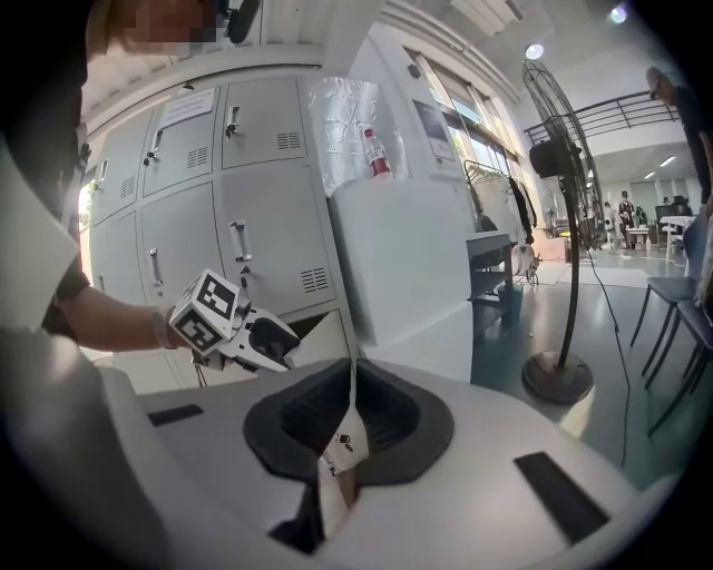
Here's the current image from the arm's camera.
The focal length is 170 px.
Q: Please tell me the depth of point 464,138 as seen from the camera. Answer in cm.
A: 187.0 centimetres
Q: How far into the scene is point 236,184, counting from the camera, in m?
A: 0.381 metres
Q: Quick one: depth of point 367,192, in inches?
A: 17.9 inches
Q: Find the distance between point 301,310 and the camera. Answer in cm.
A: 46.8 centimetres
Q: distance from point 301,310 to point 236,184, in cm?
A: 41.3 centimetres
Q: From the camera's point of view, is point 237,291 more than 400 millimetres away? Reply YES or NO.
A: NO
